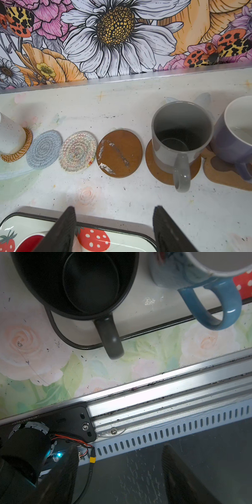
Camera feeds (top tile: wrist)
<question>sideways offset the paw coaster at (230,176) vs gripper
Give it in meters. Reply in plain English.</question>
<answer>Seen from the wrist camera, the paw coaster at (230,176) is offset from the fingertips by 0.218 m to the right.</answer>
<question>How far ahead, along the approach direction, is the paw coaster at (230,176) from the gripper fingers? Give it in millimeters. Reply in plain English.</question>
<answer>Counting only the direction the gripper points, the paw coaster at (230,176) is ahead of the jaw tips by 135 mm.</answer>
